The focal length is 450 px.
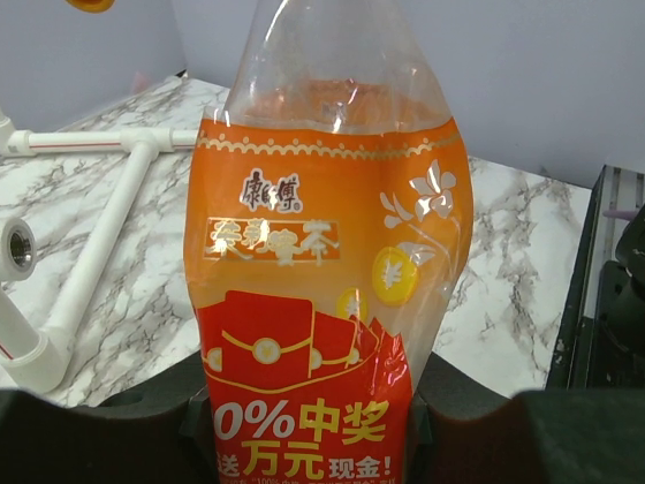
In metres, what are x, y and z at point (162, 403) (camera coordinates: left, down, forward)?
(0.026, 0.026, 0.073)

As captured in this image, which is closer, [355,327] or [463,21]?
[355,327]

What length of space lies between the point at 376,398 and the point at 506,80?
0.638m

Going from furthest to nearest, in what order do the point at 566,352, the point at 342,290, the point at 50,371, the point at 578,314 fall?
the point at 578,314 → the point at 566,352 → the point at 50,371 → the point at 342,290

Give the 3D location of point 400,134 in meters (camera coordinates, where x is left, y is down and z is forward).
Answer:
(-0.014, -0.020, 0.083)

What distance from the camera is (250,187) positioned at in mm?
72

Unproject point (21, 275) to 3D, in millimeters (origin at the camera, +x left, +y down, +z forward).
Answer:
(179, 20, 274)

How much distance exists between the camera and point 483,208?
55.2 centimetres

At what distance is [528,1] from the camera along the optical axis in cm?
54.3

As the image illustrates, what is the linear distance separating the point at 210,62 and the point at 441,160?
859 mm

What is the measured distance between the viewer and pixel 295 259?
7.0 cm

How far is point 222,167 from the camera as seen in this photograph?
2.89 inches

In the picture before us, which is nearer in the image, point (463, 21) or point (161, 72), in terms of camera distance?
point (463, 21)

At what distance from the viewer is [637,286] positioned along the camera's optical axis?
35.5 cm

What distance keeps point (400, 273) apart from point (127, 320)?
1.305ft

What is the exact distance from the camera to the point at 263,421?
7.4cm

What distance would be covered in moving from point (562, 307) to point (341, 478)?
42.6cm

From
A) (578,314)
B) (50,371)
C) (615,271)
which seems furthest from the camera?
(615,271)

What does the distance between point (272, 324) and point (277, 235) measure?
0.014m

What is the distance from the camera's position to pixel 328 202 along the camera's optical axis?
0.239 ft

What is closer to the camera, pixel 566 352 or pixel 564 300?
pixel 566 352

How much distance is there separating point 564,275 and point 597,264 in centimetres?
4.2

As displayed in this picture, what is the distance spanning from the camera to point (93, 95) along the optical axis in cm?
73.5
